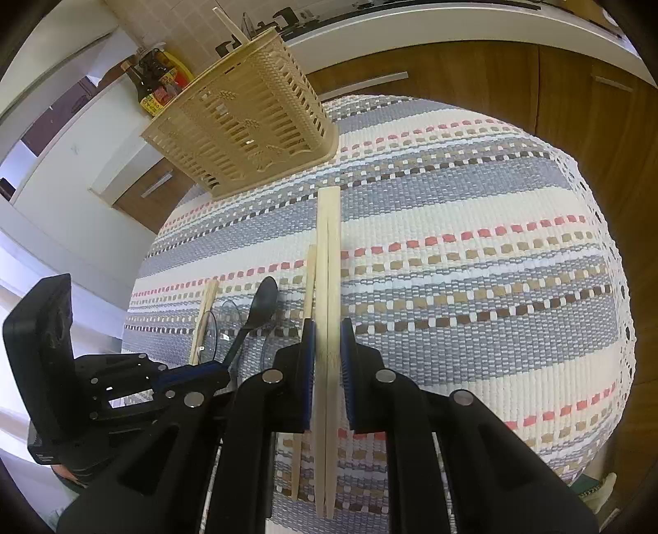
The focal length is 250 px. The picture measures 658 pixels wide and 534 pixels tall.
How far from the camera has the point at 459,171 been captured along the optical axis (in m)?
0.17

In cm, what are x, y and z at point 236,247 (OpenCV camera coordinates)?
(-9.5, -2.1, 24.9)

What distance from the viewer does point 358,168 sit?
0.22 meters

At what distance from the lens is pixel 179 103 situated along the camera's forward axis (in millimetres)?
167

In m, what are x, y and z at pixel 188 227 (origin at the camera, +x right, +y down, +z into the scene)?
(-0.198, -0.057, 0.319)

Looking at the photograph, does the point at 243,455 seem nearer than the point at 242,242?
Yes

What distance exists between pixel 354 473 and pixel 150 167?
58.9 centimetres

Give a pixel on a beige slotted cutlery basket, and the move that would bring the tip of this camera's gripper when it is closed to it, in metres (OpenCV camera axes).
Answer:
(246, 119), offset (-0.076, -0.172, 0.066)

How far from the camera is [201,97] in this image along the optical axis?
6.51 inches

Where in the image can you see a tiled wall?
(185, 24)

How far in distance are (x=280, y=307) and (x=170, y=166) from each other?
44.2 centimetres

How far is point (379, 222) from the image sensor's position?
187 mm

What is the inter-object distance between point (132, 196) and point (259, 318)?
1.924ft

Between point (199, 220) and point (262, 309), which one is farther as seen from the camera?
point (199, 220)

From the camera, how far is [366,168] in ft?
0.71

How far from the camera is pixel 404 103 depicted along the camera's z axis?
237 mm

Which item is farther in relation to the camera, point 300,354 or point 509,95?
point 509,95

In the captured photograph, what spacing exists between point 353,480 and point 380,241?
0.17 meters

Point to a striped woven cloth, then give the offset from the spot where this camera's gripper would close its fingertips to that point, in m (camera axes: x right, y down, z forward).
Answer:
(472, 229), offset (0.098, -0.062, 0.022)

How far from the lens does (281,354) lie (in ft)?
0.30
